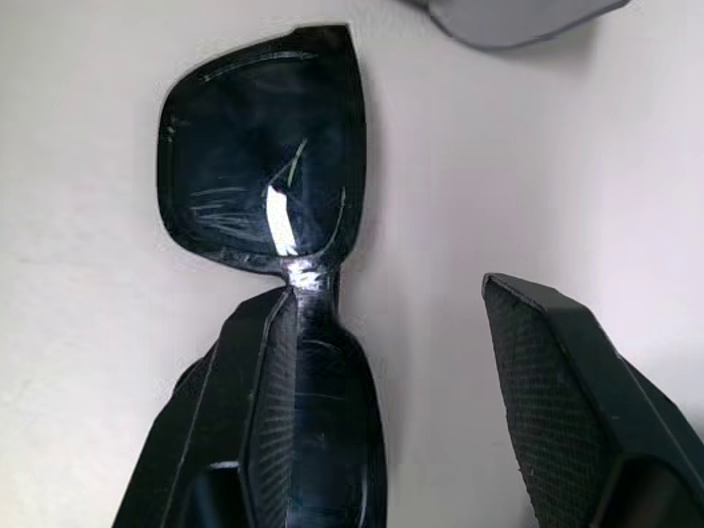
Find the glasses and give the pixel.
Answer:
[270, 166]

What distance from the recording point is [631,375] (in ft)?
0.218

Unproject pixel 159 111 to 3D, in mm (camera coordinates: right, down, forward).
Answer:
(-54, -43, 145)

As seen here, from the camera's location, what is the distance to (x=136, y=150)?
0.464ft

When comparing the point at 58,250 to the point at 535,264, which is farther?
the point at 535,264

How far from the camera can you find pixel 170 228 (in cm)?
13.4

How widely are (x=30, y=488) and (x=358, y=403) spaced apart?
0.083m

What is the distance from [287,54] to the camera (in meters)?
0.142

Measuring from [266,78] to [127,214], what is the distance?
0.052 m

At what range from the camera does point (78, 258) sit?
0.133 meters

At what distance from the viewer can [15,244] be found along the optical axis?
0.422 feet

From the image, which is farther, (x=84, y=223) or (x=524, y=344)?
(x=84, y=223)

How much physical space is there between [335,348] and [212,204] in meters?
0.049

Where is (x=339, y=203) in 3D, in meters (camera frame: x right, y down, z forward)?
(-0.004, -0.016, 0.138)

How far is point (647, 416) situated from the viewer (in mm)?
62

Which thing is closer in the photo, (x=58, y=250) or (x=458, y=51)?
(x=58, y=250)

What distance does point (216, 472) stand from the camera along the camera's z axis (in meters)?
0.058

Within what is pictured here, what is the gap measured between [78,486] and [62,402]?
2.1 centimetres
